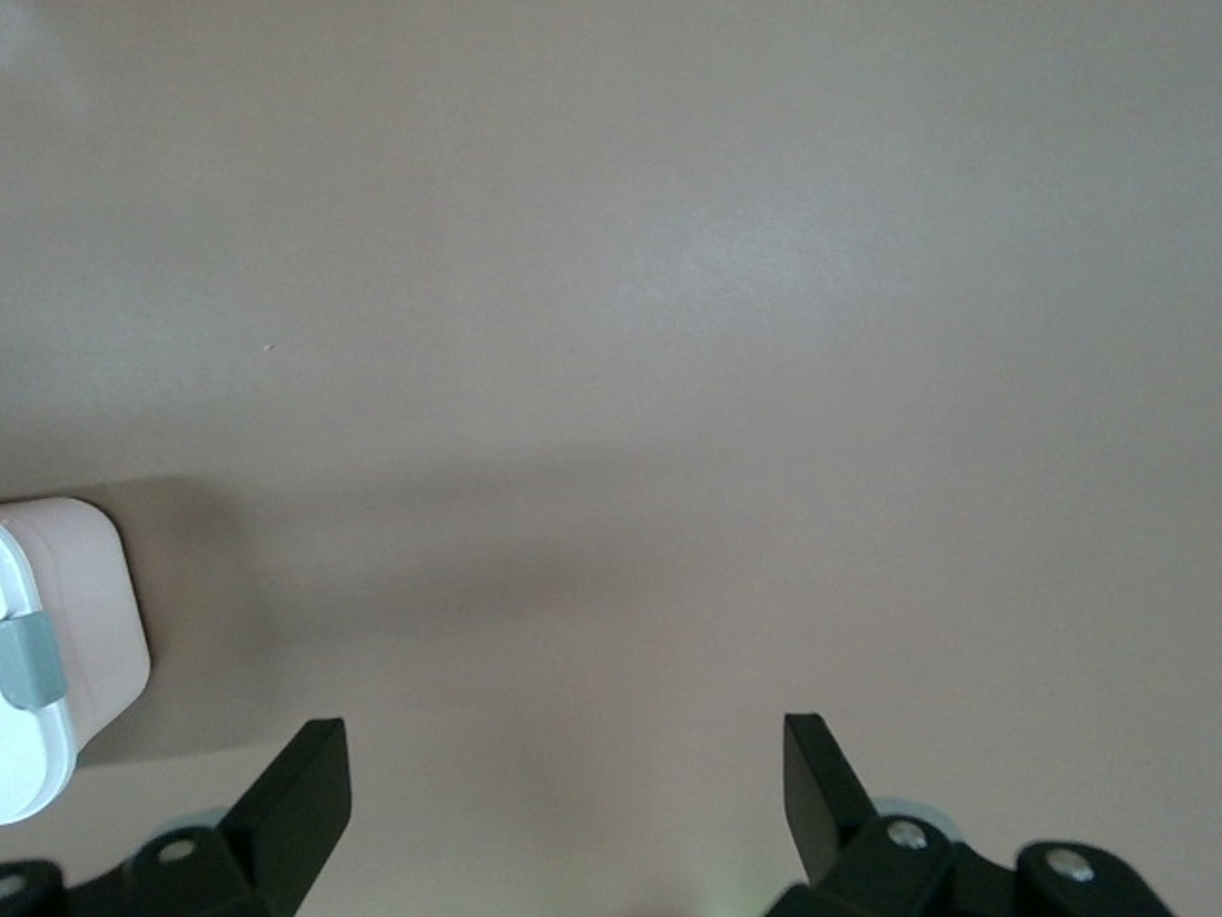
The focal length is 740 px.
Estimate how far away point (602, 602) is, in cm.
65.1
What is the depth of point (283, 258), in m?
0.610
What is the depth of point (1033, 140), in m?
0.581
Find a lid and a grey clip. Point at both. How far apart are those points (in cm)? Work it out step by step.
Lid: pixel (35, 725), depth ≈ 51.3 cm
Grey clip: pixel (31, 667), depth ≈ 50.6 cm
Difference in the image plane ≈ 4.2 cm
Depth difference = 51.3 - 50.6 = 0.7 cm
Total distance = sqrt(difference in the image plane^2 + depth difference^2) = sqrt(4.2^2 + 0.7^2) = 4.3 cm
